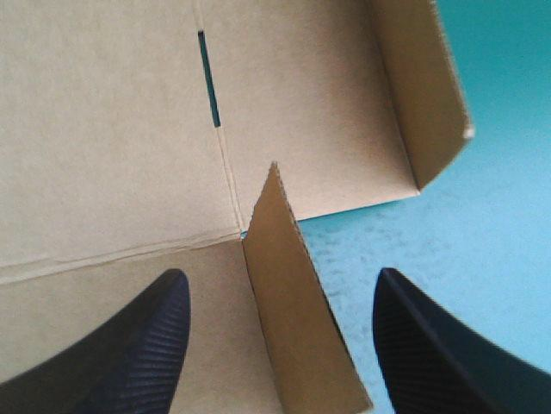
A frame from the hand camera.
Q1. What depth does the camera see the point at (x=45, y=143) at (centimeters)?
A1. around 22.3 cm

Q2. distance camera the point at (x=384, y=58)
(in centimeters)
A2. around 27.8 cm

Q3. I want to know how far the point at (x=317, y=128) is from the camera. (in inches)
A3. around 10.2 in

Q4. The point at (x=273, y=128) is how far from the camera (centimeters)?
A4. around 25.3 cm

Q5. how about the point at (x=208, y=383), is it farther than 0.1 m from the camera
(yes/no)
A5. yes

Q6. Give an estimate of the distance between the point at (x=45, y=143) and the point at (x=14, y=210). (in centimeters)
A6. around 3.7 cm

